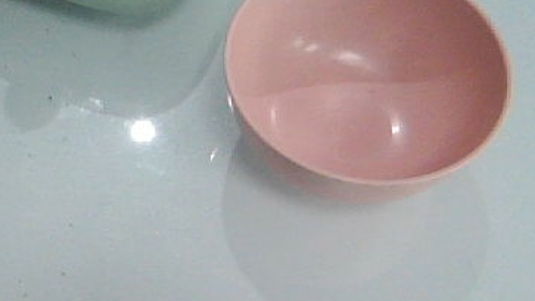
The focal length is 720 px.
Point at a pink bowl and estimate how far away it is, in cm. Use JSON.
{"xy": [369, 70], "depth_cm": 39.1}
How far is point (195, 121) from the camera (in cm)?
40.0
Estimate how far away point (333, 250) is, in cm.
36.8
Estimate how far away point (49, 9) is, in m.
0.428
